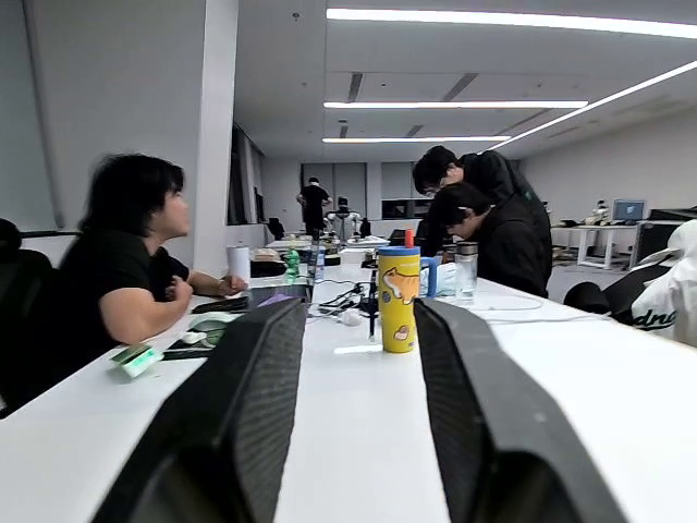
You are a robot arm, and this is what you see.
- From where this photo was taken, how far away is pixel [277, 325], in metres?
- 0.076 m.
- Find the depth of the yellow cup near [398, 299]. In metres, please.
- 0.632 m.
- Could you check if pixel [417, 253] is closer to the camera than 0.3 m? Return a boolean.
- False
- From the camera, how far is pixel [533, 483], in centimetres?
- 5.0 cm.
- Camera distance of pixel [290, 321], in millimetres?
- 85 mm.
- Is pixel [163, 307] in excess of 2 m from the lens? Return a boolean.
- False
